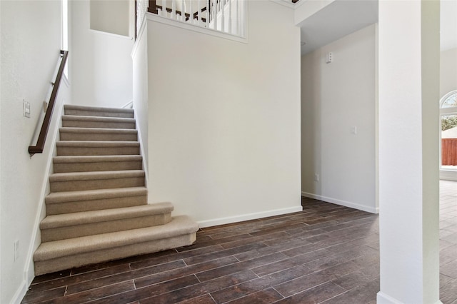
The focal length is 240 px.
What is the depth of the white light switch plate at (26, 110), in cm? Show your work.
Edges: (26, 100), (26, 117)
True size ≈ 13.0 cm
Size in the image = 117 - 100 = 17 px
Depth = focal length * true size / size in the image = 240 * 13.0 / 17 = 183.5 cm
